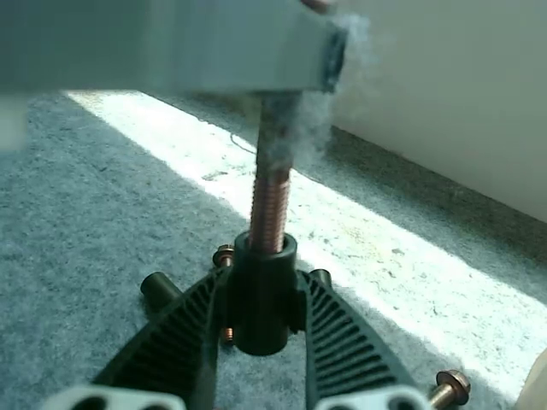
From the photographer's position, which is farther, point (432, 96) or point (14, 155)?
point (432, 96)

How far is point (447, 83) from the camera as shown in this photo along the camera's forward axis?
424mm

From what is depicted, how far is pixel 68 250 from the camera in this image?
10.77 inches

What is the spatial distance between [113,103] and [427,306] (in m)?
0.41

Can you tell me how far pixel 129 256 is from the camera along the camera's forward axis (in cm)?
27.8

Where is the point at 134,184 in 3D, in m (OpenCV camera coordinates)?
(-0.133, -0.019, 0.347)

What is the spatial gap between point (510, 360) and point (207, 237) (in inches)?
9.23

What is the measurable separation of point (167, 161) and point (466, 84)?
0.32m

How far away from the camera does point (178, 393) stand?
7.7 centimetres

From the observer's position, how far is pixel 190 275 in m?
0.27

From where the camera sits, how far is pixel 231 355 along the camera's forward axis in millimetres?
231

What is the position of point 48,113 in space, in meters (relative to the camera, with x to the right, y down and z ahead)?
(-0.258, -0.102, 0.424)

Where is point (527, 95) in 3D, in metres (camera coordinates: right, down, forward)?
(0.241, -0.109, 0.382)

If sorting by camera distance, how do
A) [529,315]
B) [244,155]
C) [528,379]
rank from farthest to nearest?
[244,155], [529,315], [528,379]

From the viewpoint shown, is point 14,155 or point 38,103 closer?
point 14,155

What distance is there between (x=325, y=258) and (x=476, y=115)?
0.813 ft

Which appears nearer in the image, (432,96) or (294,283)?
(294,283)

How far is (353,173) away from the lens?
0.43 metres

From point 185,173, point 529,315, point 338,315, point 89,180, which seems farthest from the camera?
point 185,173

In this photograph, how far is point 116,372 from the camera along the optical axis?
0.248 feet

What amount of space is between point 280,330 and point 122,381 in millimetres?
52

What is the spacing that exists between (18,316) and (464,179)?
442 mm

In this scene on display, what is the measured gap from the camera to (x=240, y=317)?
0.12m
